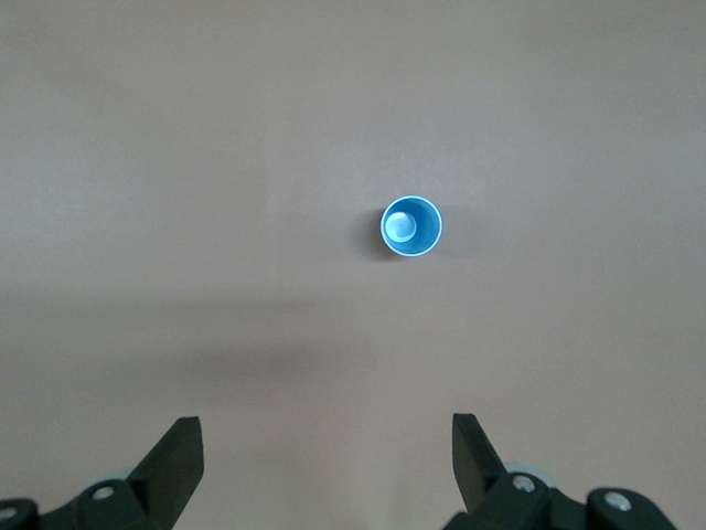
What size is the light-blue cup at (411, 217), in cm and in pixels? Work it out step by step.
Physical size ≈ 8.7 cm
Edge pixels: (411, 195), (411, 256)
Size in the image = 256 - 195 = 61 px
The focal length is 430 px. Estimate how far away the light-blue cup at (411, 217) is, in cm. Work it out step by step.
Depth = focal length · physical size / size in the image = 430 · 8.7 / 61 = 61.3 cm
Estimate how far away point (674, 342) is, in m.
0.69
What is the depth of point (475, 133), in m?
0.66
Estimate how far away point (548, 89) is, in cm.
65.2
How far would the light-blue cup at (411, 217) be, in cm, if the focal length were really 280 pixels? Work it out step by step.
Depth = focal length · physical size / size in the image = 280 · 8.7 / 61 = 39.9 cm
